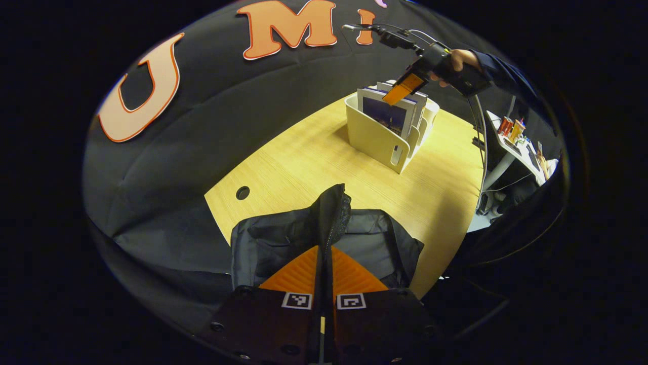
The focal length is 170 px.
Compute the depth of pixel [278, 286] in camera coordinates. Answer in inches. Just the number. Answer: 3.1
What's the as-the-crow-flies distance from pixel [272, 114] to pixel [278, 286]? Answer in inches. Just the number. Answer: 24.2
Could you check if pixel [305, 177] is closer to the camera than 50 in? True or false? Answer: true
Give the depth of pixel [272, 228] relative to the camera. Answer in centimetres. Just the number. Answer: 36.0
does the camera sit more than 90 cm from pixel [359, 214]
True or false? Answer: false
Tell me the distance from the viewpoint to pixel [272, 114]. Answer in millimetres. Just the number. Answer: 537
